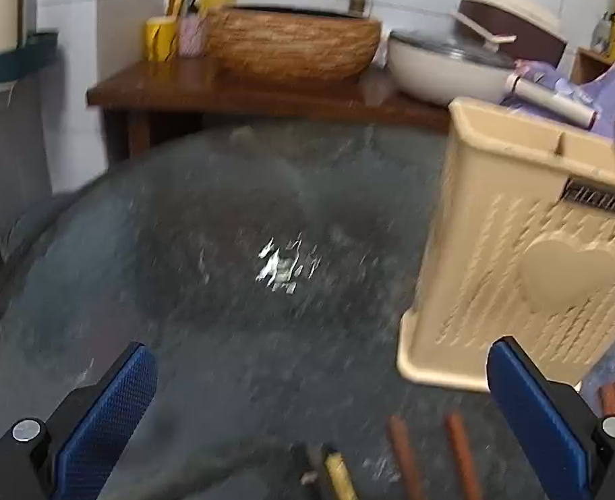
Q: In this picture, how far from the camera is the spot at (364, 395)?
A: Around 9.3 in
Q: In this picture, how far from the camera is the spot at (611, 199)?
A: Around 5.8 in
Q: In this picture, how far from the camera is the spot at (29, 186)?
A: Around 31.0 in
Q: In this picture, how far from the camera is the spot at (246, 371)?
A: Around 9.6 in
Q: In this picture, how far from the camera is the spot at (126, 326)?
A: Around 10.3 in
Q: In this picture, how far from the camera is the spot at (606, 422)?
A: Around 2.4 in
